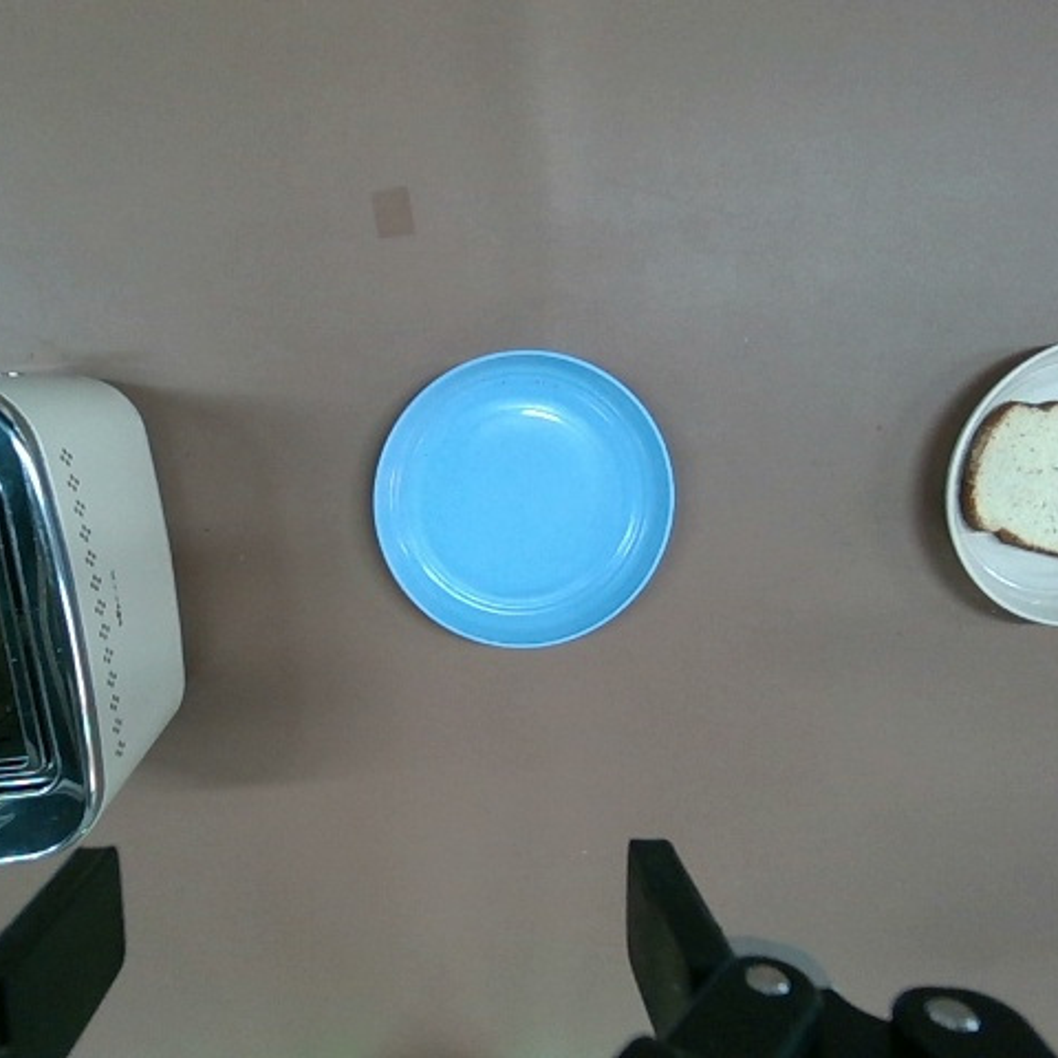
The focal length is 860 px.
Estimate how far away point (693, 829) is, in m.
0.64
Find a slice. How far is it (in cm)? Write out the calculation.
Position in the image: (1048, 483)
Opposite edges: (1046, 404), (1046, 552)
Size in pixels = 552 - 404 = 148 px
Physical size: about 10.1 cm
Depth = focal length * physical size / size in pixels = 860 * 10.1 / 148 = 58.7 cm
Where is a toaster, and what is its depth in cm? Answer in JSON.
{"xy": [9, 483], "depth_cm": 39.6}
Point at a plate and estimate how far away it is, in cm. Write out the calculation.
Position in the image: (523, 483)
Opposite edges: (373, 499), (673, 499)
Size in pixels = 673 - 373 = 300 px
Physical size: about 20.0 cm
Depth = focal length * physical size / size in pixels = 860 * 20.0 / 300 = 57.3 cm
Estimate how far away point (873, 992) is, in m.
0.67
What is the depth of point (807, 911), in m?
0.65
